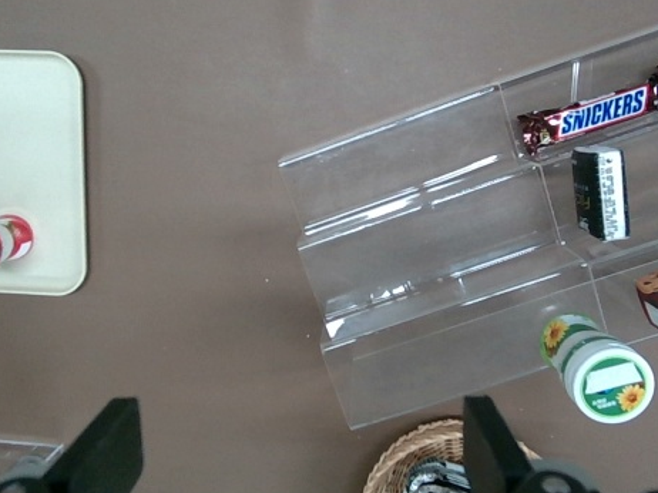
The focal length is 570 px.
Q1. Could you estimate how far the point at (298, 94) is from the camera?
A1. about 57.2 cm

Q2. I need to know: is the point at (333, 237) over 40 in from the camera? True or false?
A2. false

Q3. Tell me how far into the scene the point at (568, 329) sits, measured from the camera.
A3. about 38.5 cm

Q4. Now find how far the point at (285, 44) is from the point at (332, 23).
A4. about 5.2 cm

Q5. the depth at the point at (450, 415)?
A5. about 63.9 cm

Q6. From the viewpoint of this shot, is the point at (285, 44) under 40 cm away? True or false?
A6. false

